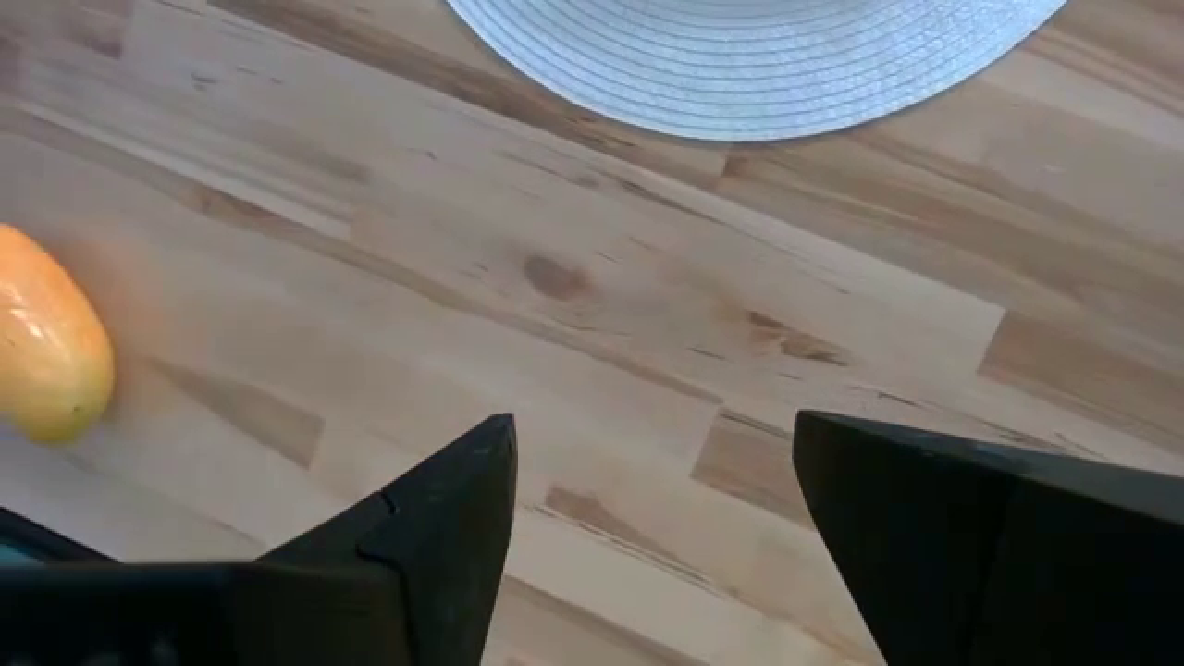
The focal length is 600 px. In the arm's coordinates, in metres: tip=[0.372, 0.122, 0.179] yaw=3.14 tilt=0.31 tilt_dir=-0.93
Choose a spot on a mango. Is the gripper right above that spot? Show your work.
Mango: pixel (45, 356)
Where the gripper would land: (698, 330)
Error right in the picture ≈ -0.319 m
Error up in the picture ≈ -0.014 m
Picture right, in the arm's axes = (cos(yaw), sin(yaw)) = (cos(3.14), sin(3.14)) = (-1.000, 0.002)
Picture up, in the arm's axes = (-sin(yaw), cos(yaw)) = (-0.002, -1.000)
Move = error right · picture right + error up · picture up = -0.319 · (-1.000, 0.002) + (-0.014) · (-0.002, -1.000) = (0.319, 0.013) m
Goal = tip + move = (0.372, 0.122) + (0.319, 0.013) = (0.691, 0.135) m
Length of the move = √(0.319² + 0.013²) = 0.319 m
Lined up (within 0.02 m)? 0.319 ≥ 0.02, so no
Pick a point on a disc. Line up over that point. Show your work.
Disc: pixel (759, 54)
Where the gripper would land: (698, 330)
Error right in the picture ≈ 0.025 m
Error up in the picture ≈ 0.129 m
Picture right, in the arm's axes = (cos(yaw), sin(yaw)) = (cos(3.14), sin(3.14)) = (-1.000, 0.002)
Picture up, in the arm's axes = (-sin(yaw), cos(yaw)) = (-0.002, -1.000)
Move = error right · picture right + error up · picture up = 0.025 · (-1.000, 0.002) + 0.129 · (-0.002, -1.000) = (-0.025, -0.129) m
Goal = tip + move = (0.372, 0.122) + (-0.025, -0.129) = (0.347, -0.007) m
Length of the move = √((-0.025)² + (-0.129)²) = 0.131 m
Lined up already (within 0.02 m)? 0.131 ≥ 0.02, so no
